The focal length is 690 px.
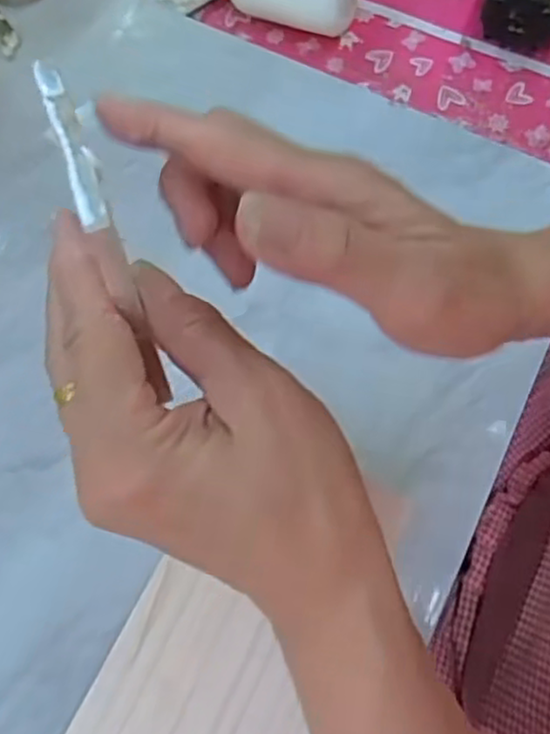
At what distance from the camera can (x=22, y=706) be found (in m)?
0.445

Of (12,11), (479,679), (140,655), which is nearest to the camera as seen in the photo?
(140,655)

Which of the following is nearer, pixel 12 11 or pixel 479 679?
pixel 479 679

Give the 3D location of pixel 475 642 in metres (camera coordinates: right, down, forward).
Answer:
(0.132, 0.167, 0.483)

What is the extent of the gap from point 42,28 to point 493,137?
38.1cm

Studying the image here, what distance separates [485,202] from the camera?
46.2 cm

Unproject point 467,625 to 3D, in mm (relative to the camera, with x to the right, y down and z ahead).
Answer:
(129, 159, 490)

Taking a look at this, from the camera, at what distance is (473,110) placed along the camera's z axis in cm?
48.1

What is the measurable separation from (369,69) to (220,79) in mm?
119

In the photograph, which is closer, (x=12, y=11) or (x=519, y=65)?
(x=519, y=65)

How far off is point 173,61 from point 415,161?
0.699ft

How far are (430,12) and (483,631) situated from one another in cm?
45.1

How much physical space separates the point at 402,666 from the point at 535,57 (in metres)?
0.439

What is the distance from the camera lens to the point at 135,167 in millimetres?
500

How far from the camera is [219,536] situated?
0.731 ft

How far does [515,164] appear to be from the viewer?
0.453 m

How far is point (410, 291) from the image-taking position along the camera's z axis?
0.652ft

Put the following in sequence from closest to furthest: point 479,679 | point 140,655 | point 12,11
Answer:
point 140,655 → point 479,679 → point 12,11

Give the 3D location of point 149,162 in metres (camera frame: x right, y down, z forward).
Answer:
(-0.092, -0.154, 0.499)

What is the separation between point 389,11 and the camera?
0.510 metres

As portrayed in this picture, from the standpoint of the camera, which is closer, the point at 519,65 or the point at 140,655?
the point at 140,655

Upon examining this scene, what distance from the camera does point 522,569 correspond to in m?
0.487

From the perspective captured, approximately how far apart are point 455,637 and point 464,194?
290 millimetres
